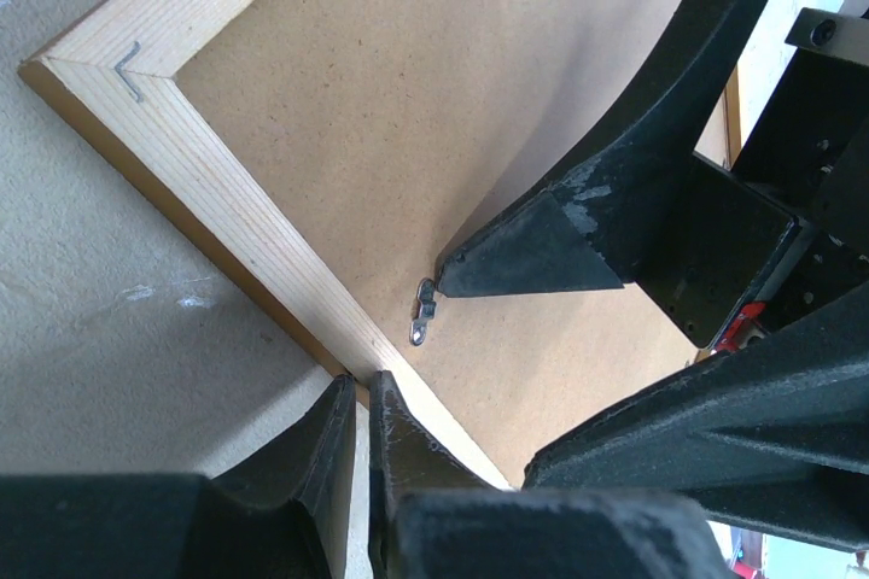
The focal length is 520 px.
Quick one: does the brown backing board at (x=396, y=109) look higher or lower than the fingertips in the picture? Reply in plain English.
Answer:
The brown backing board at (x=396, y=109) is higher in the picture.
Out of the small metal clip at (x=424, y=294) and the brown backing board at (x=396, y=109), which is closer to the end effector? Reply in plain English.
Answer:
The small metal clip is nearest.
